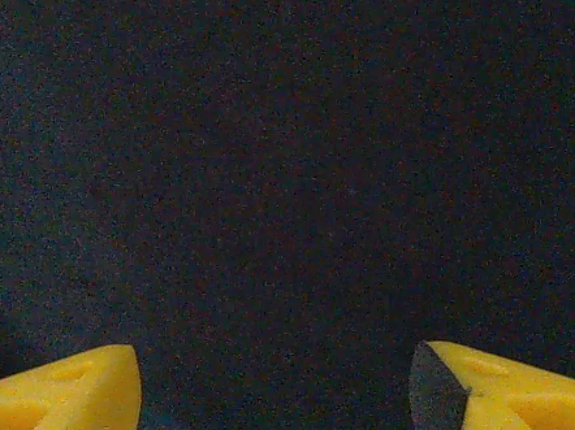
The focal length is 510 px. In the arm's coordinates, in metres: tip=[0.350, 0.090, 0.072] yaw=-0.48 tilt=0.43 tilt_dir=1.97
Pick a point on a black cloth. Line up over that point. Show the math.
Black cloth: at (263, 130)
Where the gripper would land: (343, 259)
Gap right in the picture ~ -0.024 m
Gap up in the picture ~ 0.037 m
Picture right, in the arm's axes = (cos(yaw), sin(yaw)) = (cos(-0.48), sin(-0.48)) = (0.887, -0.462)
Picture up, in the arm's axes = (-sin(yaw), cos(yaw)) = (0.462, 0.887)
Move = gap right * picture right + gap up * picture up = -0.024 * (0.887, -0.462) + 0.037 * (0.462, 0.887) = (-0.004, 0.044) m
New position = tip + move = (0.350, 0.090) + (-0.004, 0.044) = (0.346, 0.134) m
Distance to move = sqrt((-0.004)**2 + 0.044**2) = 0.044 m
Lined up to begin with (within 0.02 m)? 0.044 >= 0.02, so no
